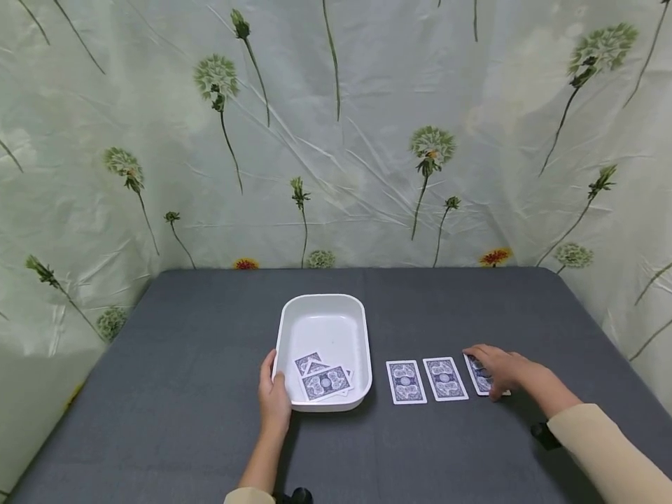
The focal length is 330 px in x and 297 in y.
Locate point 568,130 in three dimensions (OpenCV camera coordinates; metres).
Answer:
(0.425, -0.247, 0.606)

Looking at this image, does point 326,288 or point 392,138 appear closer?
point 392,138

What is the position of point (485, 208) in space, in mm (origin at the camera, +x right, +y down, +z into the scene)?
(319, -102, 706)

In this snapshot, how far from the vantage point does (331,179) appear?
68.2 cm

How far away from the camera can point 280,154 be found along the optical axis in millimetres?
645

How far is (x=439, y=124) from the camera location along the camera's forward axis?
59.2 centimetres

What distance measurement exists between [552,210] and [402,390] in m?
0.543

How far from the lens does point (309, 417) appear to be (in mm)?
536

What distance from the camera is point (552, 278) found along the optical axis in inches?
30.21

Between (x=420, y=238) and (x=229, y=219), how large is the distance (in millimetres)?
448

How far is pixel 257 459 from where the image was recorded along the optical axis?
1.453 feet

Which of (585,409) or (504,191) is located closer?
(585,409)

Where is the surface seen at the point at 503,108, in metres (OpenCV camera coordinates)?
(0.287, -0.272, 0.566)

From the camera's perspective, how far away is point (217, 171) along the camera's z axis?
66.8 cm

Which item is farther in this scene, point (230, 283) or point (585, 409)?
point (230, 283)

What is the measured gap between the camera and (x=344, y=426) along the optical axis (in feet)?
1.738

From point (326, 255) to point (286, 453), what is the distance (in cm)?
46.3

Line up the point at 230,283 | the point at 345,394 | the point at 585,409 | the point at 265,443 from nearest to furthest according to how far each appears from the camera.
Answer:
the point at 585,409 → the point at 265,443 → the point at 345,394 → the point at 230,283

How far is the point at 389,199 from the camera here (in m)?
0.710

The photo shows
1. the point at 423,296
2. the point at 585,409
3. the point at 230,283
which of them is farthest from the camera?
the point at 230,283

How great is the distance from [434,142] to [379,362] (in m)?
0.473

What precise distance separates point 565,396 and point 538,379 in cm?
3.4

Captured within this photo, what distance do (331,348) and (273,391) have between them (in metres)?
0.169
